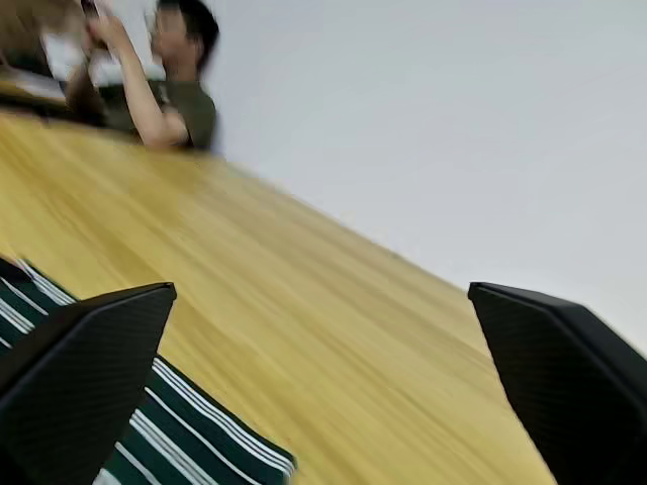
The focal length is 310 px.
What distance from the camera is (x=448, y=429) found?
0.301 meters

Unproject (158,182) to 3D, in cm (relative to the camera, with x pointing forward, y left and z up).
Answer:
(59.7, 32.0, 15.2)

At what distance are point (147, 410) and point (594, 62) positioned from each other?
751 millimetres

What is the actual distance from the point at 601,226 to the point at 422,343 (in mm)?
392

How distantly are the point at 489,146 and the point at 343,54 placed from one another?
398 mm

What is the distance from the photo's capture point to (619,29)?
1.505ft

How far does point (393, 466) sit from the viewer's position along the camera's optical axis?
0.797 feet

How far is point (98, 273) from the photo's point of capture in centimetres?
31.2

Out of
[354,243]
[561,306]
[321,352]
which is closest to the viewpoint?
[561,306]

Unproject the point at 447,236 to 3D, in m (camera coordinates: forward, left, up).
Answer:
(0.661, -0.267, 0.051)

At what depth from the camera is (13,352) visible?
2.00 inches

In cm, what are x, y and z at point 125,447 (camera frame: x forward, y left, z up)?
(18.3, 11.8, -11.2)

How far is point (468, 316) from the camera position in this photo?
1.910ft

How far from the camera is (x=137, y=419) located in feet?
0.656

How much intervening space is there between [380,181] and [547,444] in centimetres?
69.9

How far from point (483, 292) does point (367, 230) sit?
2.238 ft

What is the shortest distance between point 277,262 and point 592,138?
56.1 cm

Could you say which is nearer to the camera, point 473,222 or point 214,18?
point 473,222

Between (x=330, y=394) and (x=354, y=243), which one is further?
(x=354, y=243)

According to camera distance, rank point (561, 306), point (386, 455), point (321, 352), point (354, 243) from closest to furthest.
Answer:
point (561, 306) < point (386, 455) < point (321, 352) < point (354, 243)

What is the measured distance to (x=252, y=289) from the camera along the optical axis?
0.396 metres

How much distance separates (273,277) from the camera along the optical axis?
0.443m

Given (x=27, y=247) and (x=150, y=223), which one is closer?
(x=27, y=247)
